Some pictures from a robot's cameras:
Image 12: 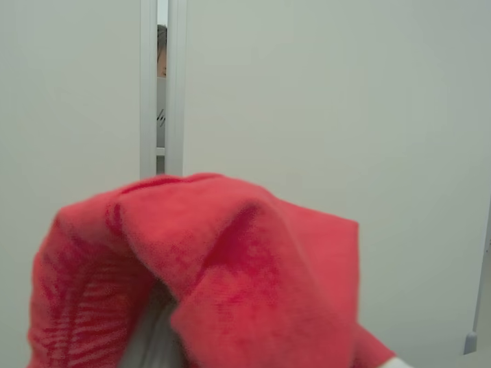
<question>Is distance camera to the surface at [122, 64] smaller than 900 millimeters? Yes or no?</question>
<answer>Yes</answer>
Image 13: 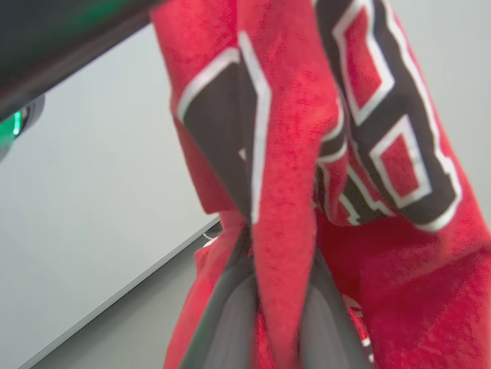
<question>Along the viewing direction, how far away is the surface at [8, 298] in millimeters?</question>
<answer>524</answer>
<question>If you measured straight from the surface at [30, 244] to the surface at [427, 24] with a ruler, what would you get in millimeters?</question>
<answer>732</answer>
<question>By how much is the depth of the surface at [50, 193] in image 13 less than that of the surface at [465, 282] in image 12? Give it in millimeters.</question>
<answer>544</answer>
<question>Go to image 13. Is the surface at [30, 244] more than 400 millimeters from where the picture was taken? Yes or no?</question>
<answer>Yes</answer>
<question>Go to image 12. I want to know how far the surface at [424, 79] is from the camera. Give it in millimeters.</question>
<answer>956</answer>
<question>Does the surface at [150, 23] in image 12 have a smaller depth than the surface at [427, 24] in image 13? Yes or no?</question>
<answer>No</answer>
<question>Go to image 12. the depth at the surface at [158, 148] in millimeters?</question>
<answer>670</answer>
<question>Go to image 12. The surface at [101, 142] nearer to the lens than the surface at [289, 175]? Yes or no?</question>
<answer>Yes</answer>
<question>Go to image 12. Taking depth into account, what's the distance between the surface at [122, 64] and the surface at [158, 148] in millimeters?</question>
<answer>173</answer>
